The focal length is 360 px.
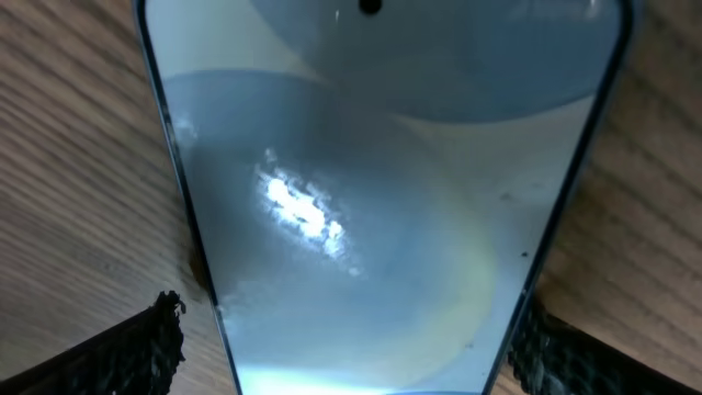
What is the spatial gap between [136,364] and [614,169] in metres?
0.110

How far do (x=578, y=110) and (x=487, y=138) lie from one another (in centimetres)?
1.7

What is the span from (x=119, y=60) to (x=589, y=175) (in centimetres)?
9.7

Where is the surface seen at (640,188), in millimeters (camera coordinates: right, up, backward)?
(60, 2, -74)

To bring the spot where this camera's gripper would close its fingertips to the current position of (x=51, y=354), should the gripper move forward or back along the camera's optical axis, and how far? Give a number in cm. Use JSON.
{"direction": "forward", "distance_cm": 3.0}

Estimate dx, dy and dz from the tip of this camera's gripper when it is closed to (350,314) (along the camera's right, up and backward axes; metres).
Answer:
(0.001, 0.003, 0.000)

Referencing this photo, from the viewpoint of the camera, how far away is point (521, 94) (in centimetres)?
6.4

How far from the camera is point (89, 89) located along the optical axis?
7.3cm

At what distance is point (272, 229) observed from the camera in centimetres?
8.3

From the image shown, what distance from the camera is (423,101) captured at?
0.066 meters

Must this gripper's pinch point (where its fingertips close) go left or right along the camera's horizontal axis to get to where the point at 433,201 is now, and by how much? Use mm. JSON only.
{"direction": "right", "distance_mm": 18}

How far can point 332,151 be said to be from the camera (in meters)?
0.072

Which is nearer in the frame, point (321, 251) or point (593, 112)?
point (593, 112)

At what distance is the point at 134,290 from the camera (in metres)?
0.104

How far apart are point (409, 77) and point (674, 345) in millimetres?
104

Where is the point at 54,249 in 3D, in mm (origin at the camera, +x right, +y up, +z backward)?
(-83, -14, -98)

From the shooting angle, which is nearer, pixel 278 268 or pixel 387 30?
pixel 387 30

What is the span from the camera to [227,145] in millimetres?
74

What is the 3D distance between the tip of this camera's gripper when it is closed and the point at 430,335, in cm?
2.3

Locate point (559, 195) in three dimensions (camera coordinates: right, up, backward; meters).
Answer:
(0.044, 0.000, -0.075)

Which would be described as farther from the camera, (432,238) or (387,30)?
(432,238)

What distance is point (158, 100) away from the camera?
0.237ft

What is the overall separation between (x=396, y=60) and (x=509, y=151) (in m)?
0.028

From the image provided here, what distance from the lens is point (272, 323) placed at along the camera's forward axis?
100 mm
